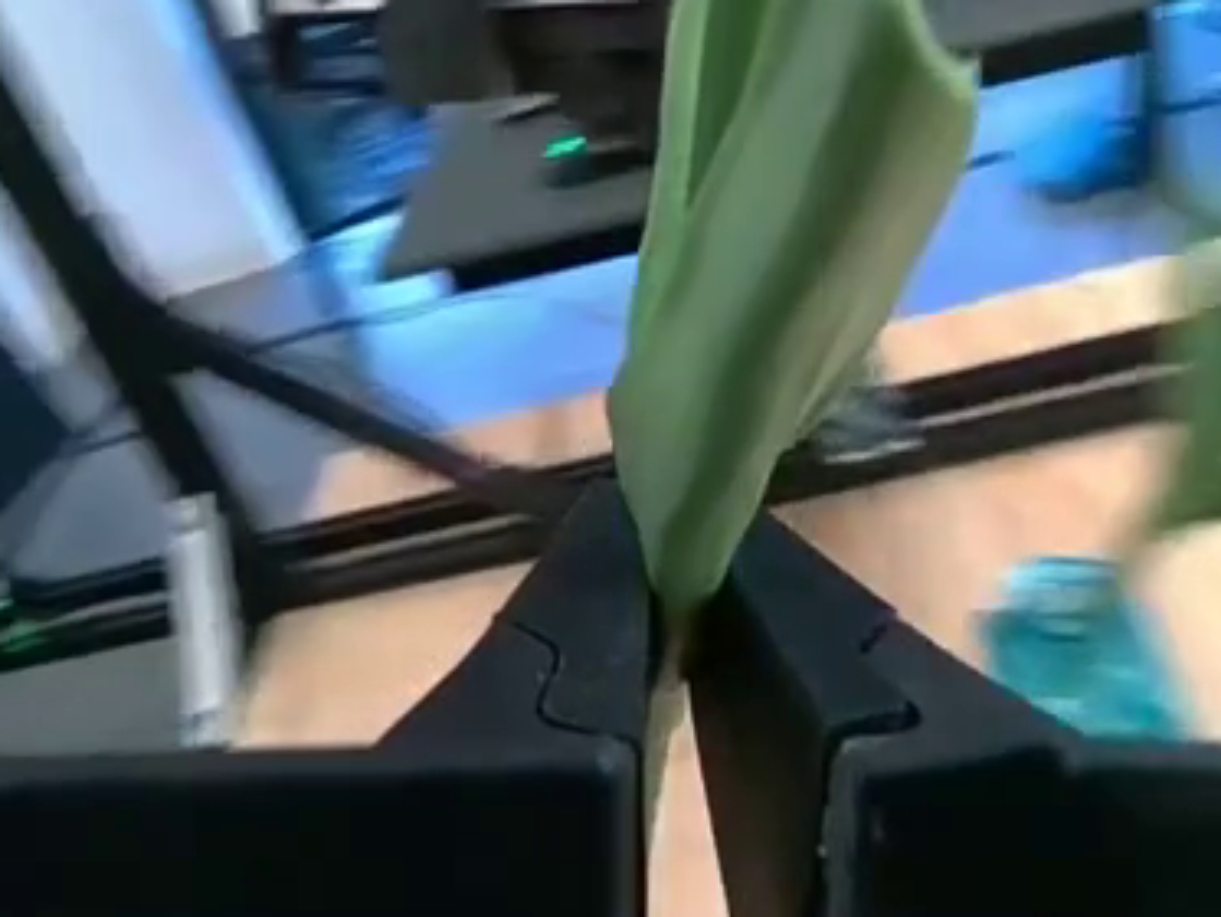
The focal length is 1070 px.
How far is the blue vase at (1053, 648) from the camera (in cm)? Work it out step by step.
Actual span ≈ 6.5 cm
Opposite edges: (986, 648), (1163, 648)
Span in the image = 1163 − 986 = 177 px
Distance from the camera = focal length × actual span ÷ span in the image = 1070 × 6.5 ÷ 177 = 39.3 cm
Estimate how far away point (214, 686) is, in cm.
66.4
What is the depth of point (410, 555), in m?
0.73
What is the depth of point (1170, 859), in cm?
3.5
